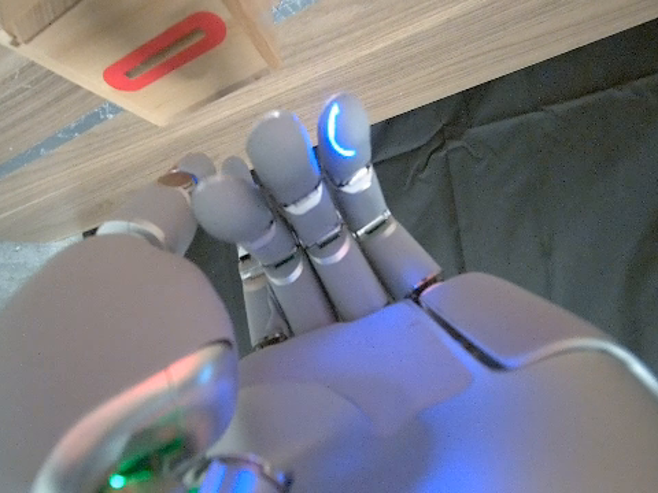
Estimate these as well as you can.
more distant: the point at (x=119, y=126) or the point at (x=380, y=158): point at (x=380, y=158)
the point at (x=2, y=289)/the point at (x=642, y=344) closer to camera: point at (x=642, y=344)
further back: the point at (x=532, y=234) or the point at (x=411, y=73): point at (x=532, y=234)
depth reading for the point at (x=202, y=126) (millimetres): 367
the point at (x=119, y=126) to the point at (x=411, y=73) straight line (millimetres): 348
